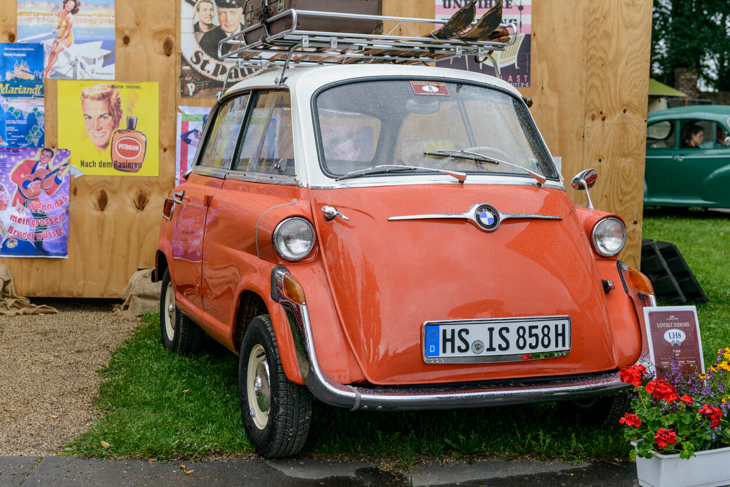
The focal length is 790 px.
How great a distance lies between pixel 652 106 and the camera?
24.2 metres

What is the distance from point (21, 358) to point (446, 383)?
3.56 m

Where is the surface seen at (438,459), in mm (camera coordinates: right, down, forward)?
(349, 1035, 3768)

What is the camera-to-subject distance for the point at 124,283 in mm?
7199

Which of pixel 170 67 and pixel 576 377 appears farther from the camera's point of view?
pixel 170 67

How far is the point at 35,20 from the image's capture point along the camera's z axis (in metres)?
6.92

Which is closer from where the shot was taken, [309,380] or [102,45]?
[309,380]

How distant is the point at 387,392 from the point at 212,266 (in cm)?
157

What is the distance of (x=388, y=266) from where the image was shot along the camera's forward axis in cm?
340

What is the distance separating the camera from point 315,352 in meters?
3.30

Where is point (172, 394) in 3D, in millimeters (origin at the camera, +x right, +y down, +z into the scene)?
(-1139, 896, 4668)

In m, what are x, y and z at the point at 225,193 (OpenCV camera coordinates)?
(-0.79, -0.28, 4.46)

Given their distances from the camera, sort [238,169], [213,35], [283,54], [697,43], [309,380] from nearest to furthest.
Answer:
1. [309,380]
2. [238,169]
3. [283,54]
4. [213,35]
5. [697,43]

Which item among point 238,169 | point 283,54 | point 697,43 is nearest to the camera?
point 238,169

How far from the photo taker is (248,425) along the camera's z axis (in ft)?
12.6

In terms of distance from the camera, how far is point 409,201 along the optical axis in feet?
11.7

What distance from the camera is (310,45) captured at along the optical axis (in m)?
4.21

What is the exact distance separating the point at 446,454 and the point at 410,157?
1.46 meters

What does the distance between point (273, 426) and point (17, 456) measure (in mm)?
1299

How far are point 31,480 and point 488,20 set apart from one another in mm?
3210

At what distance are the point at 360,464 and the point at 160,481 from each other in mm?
909

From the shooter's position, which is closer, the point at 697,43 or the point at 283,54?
the point at 283,54

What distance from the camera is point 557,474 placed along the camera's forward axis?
3605 mm
